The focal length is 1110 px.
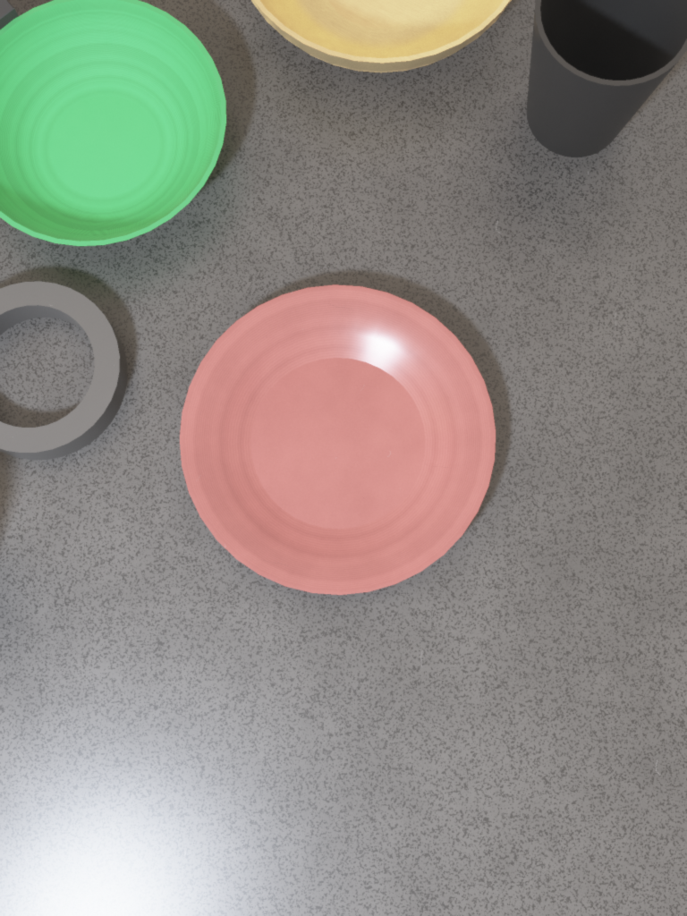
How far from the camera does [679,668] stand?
655mm

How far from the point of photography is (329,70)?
2.382 ft

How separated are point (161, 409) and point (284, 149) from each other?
0.187 meters

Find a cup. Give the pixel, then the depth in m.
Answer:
(601, 51), 0.699 m

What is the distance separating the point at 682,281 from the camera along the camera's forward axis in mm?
699

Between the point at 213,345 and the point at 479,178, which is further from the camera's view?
the point at 479,178

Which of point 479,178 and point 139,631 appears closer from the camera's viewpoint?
point 139,631

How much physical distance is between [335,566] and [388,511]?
0.159 feet

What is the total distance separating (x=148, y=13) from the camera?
2.268 ft

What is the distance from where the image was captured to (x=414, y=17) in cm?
72.8

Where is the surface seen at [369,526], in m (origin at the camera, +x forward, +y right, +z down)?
(0.667, 0.016, 0.041)

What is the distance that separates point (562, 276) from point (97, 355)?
29.2 centimetres

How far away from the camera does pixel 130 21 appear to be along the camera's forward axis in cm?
70.0

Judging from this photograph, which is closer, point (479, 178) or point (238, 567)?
point (238, 567)

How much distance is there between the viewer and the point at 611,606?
662 millimetres

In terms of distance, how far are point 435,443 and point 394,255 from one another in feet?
0.410

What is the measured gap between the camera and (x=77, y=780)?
0.645 meters

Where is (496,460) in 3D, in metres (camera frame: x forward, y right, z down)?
(0.678, 0.094, 0.001)
